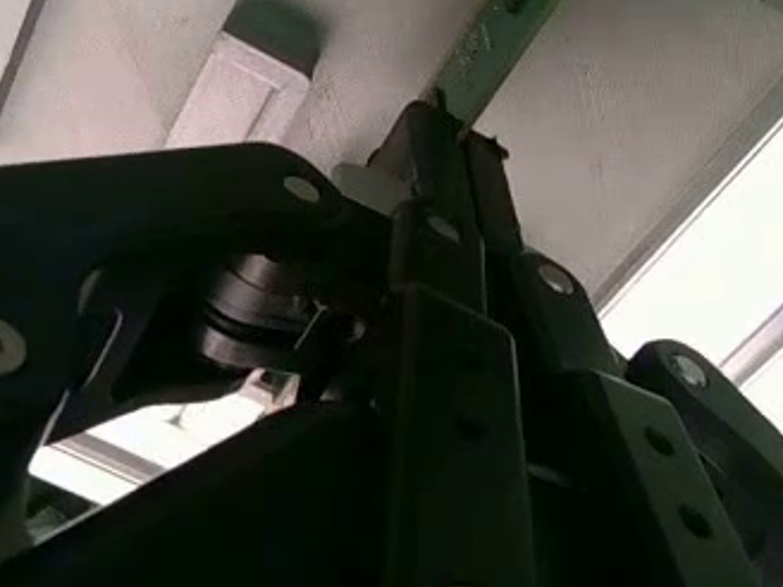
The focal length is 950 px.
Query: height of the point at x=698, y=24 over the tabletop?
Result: 0.0 in
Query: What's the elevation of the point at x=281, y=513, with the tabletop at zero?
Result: 4.3 in
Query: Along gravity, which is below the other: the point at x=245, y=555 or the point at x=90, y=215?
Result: the point at x=90, y=215
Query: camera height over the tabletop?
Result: 6.2 in
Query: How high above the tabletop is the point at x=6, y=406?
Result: 4.3 in
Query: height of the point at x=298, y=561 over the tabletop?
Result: 4.4 in
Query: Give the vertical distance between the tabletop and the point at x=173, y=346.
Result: 3.0 in
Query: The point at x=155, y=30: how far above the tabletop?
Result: 0.0 in
